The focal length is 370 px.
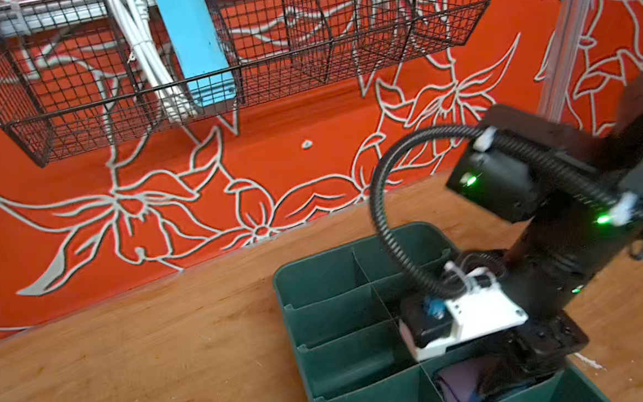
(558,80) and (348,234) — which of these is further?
(558,80)

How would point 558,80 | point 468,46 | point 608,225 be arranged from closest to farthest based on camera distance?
1. point 608,225
2. point 468,46
3. point 558,80

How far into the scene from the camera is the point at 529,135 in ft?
0.862

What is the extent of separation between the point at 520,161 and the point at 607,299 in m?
0.354

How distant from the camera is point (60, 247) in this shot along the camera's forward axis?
0.555 meters

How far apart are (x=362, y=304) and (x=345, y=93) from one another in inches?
13.76

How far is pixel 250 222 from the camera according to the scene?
26.85 inches

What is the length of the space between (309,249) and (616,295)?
438 mm

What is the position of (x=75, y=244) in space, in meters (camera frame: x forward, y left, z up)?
(0.563, 0.388, -0.064)

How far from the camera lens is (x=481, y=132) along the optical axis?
0.272m

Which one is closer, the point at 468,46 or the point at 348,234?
the point at 348,234

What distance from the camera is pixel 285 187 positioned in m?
0.683

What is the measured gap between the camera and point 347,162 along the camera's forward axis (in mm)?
719

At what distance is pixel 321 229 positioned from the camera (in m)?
0.689

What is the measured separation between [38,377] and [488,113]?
0.624m

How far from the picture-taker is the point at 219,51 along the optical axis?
16.66 inches

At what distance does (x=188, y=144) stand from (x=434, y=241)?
0.394 meters

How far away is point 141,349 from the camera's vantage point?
1.658 feet

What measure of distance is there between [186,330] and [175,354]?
0.038 meters

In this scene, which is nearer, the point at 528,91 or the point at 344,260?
the point at 344,260

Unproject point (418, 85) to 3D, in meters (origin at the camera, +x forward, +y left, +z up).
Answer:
(0.715, -0.180, 0.199)

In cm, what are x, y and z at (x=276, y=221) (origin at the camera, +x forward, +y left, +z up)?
(70.5, 8.7, -3.8)

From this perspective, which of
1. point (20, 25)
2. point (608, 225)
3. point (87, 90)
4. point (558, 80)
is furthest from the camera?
point (558, 80)
